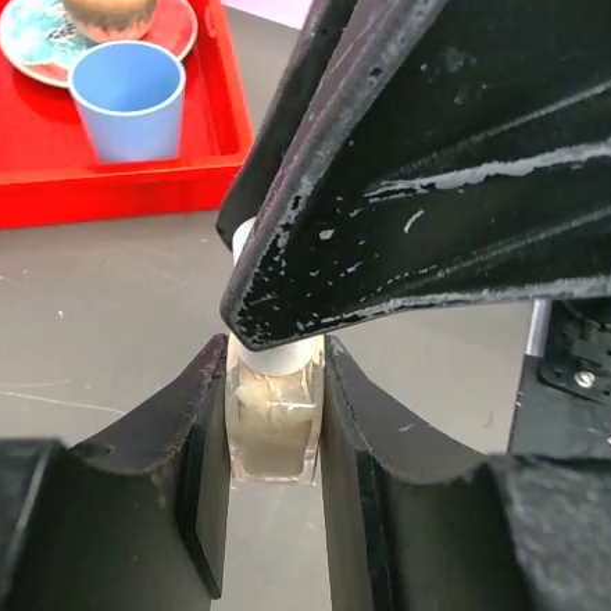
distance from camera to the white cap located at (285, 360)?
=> 10.8 centimetres.
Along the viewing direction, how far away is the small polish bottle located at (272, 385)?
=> 10.9 centimetres.
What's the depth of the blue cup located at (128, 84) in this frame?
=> 46.0 centimetres.
